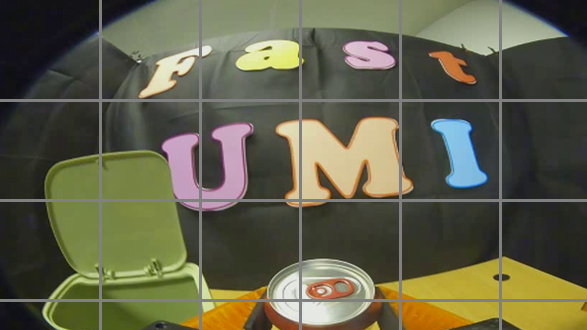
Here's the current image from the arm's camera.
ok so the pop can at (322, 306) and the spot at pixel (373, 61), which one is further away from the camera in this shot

My answer is the spot at pixel (373, 61).

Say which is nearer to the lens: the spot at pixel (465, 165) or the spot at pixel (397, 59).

The spot at pixel (465, 165), by the look of it.

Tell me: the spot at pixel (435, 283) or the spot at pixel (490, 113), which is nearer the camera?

The spot at pixel (435, 283) is closer.

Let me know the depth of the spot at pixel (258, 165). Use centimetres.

It's 62.8 cm away.

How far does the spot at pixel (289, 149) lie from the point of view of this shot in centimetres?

Estimated at 62.7 cm.

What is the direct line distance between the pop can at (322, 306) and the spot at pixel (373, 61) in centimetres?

~83.5 cm

